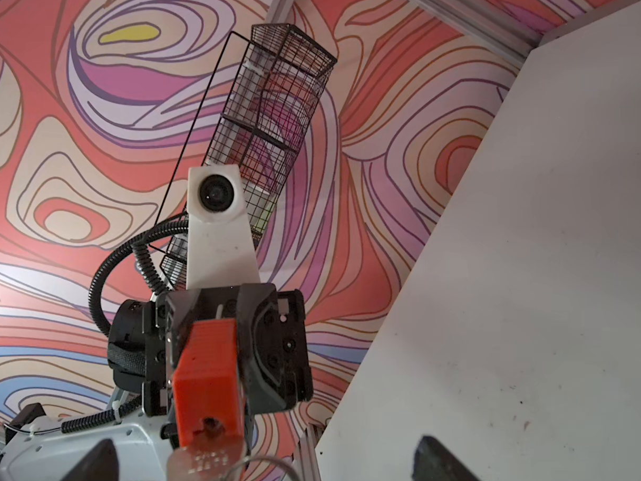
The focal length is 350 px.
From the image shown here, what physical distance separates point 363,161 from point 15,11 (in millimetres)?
622

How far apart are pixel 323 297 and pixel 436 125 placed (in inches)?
13.59

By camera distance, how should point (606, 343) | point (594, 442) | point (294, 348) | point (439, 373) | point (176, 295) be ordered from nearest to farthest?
1. point (176, 295)
2. point (294, 348)
3. point (594, 442)
4. point (606, 343)
5. point (439, 373)

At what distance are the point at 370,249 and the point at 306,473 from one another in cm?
40.0

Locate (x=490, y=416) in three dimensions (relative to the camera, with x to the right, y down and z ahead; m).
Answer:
(0.159, 0.159, 0.368)

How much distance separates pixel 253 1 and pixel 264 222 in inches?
13.73

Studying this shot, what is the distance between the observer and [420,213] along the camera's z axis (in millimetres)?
683

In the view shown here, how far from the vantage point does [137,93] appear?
1.847 feet

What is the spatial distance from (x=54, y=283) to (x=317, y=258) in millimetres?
495

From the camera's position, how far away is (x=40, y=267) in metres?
0.576

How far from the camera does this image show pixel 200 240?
0.710 feet

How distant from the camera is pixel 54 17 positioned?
0.524 meters

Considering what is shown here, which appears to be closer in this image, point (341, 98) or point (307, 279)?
point (341, 98)

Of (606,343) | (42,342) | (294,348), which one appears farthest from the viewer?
(42,342)

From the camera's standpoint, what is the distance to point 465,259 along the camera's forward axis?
509 mm

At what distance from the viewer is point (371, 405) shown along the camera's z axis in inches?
21.68

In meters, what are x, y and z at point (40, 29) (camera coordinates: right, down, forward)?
(-0.459, -0.325, 0.523)

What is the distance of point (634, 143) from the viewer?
375 millimetres

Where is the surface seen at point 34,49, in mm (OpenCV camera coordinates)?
(-473, -297, 524)

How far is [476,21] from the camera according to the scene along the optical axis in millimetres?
621

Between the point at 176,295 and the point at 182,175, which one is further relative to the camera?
the point at 182,175

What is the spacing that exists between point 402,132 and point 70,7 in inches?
23.01

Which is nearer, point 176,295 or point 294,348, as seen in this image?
point 176,295
